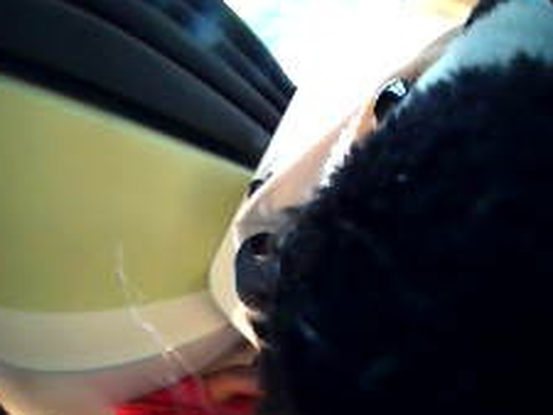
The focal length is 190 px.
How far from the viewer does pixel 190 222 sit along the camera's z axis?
0.365 meters

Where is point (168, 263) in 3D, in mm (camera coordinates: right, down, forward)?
(-215, 128, 356)

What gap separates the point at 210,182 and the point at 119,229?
0.635ft

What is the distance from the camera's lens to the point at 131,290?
299mm

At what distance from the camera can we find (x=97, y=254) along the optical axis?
0.221 metres

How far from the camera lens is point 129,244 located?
0.873 feet

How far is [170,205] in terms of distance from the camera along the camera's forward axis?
310mm

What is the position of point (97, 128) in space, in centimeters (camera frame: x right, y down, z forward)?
(-23.3, -9.2, 16.3)

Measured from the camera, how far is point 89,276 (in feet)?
0.714

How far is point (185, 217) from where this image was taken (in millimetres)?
350

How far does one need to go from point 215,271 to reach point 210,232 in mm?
125

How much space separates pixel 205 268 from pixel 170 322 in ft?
0.517

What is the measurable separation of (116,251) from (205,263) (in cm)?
22.8

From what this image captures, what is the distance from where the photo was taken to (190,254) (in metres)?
0.399

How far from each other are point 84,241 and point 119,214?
7.2cm

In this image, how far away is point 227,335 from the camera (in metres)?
0.386

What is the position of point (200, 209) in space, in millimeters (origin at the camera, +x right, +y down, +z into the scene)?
(-154, 9, 374)
